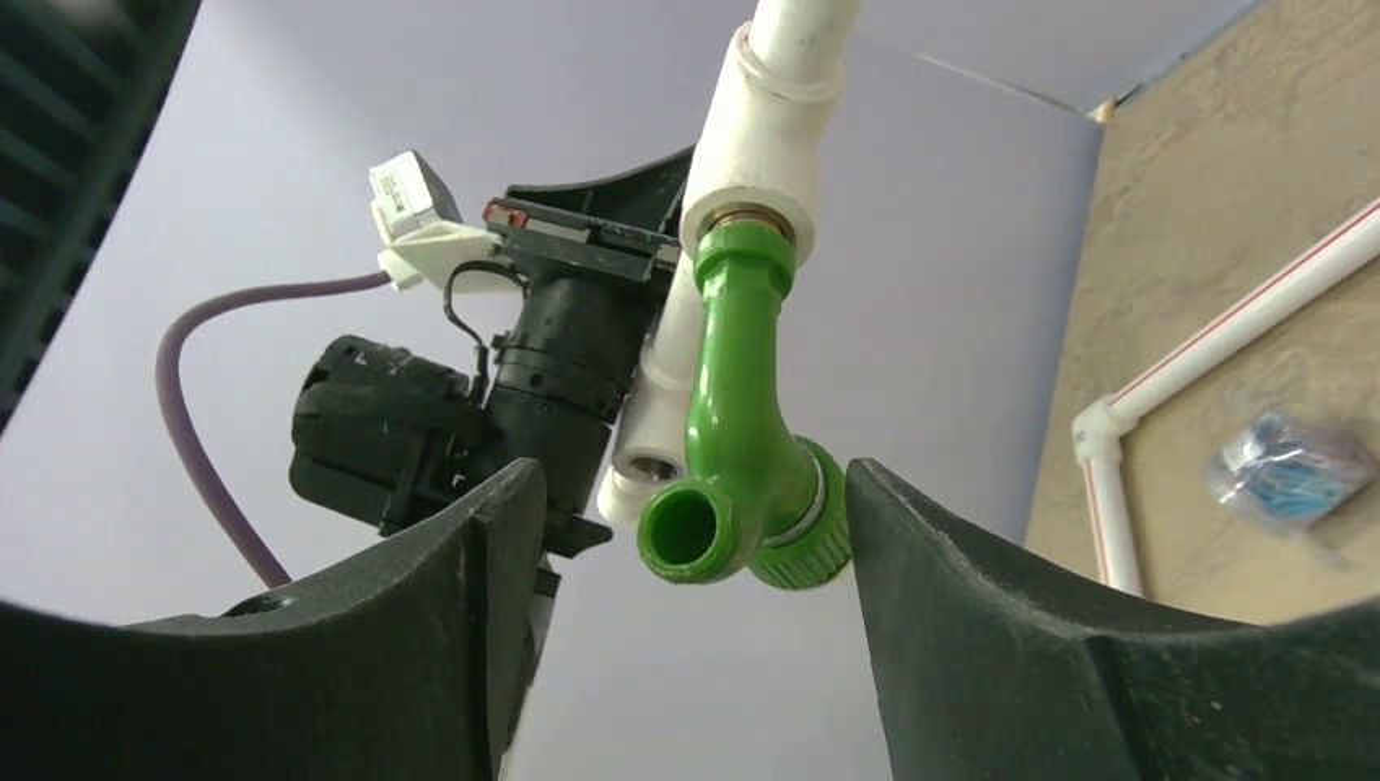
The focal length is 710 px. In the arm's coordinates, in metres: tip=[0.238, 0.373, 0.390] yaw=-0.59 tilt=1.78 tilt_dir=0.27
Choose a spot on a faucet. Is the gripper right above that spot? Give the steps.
Faucet: pixel (733, 441)
Going straight down, the gripper lands at: (723, 483)
Offset right in the picture ≈ 0.008 m
Offset up in the picture ≈ 0.006 m
Picture right, in the arm's axes = (cos(yaw), sin(yaw)) = (cos(-0.59), sin(-0.59)) = (0.831, -0.556)
Picture up, in the arm's axes = (-sin(yaw), cos(yaw)) = (0.556, 0.831)
Move = offset right × picture right + offset up × picture up = 0.008 × (0.831, -0.556) + 0.006 × (0.556, 0.831) = (0.010, 0.001) m
Target = tip + move = (0.238, 0.373) + (0.010, 0.001) = (0.248, 0.374) m
Length of the move = √(0.010² + 0.001²) = 0.010 m
Lined up (within 0.02 m)? 0.010 < 0.02, so yes
